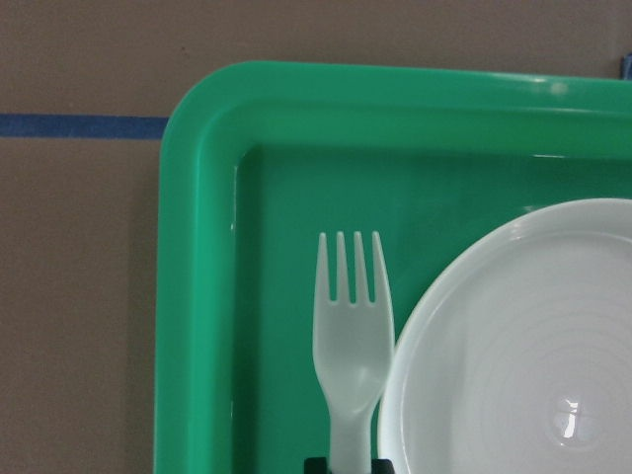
Query: Which is the more faraway one, the spot at <376, 363> or the spot at <285, 452>?
Result: The spot at <285, 452>.
Query: Where along the depth axis is the spot at <539, 171>, counting from the camera?
Result: About 20.4 cm.
Query: Quick check: how far is the spot at <143, 150> from the spot at <285, 452>?
Result: About 14.4 cm.
Query: How far from the camera would you say the spot at <493, 214> is?
Result: About 20.3 cm.
Query: From the camera, how far is the spot at <143, 150>?
Result: About 19.5 cm.
Query: What is the distance between the camera and the spot at <332, 139>?
Result: About 19.2 cm.
Query: Could you work out the distance between the spot at <493, 214> and the spot at <539, 171>?
Result: About 2.8 cm.
